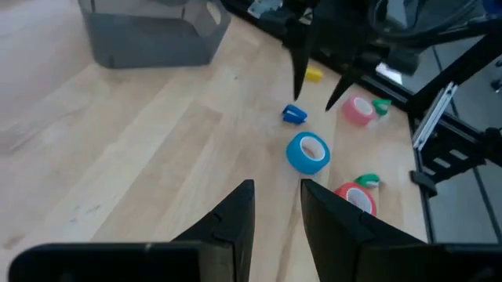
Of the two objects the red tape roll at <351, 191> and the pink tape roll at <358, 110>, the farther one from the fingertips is the pink tape roll.
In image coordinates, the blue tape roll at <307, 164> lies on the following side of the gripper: right.
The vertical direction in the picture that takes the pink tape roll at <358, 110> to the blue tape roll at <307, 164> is down.
